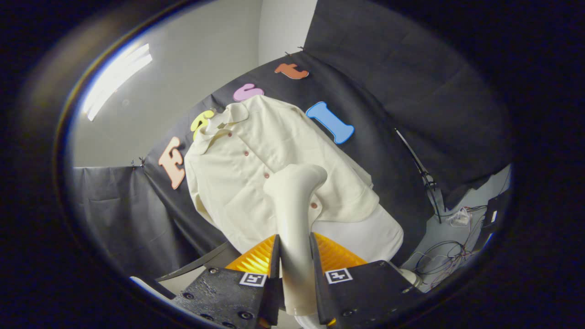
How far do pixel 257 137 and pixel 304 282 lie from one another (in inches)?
16.26

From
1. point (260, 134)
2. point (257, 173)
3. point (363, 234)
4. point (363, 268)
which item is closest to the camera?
point (363, 268)

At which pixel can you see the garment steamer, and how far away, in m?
(295,205), 0.150 m

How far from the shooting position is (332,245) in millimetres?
112

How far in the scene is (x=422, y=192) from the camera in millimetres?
659

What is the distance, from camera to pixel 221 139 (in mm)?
422

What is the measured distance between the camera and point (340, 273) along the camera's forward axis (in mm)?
64

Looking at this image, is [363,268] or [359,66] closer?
[363,268]

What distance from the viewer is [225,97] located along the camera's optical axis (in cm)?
85.9

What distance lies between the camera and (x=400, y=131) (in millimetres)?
754

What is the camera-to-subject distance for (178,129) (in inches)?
31.97

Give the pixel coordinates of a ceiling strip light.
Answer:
(116, 77)

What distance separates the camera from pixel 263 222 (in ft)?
1.143

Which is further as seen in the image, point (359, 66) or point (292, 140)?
point (359, 66)

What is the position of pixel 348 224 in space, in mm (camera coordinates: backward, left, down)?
(-321, -125, 148)

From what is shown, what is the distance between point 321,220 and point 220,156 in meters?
0.348

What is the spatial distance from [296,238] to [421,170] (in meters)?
1.003

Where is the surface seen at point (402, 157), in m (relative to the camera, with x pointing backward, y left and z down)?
(-0.709, -0.623, -0.088)

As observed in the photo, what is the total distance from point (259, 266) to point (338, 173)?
1.009ft

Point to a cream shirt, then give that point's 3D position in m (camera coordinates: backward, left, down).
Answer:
(237,159), at (-0.402, 0.164, -0.035)
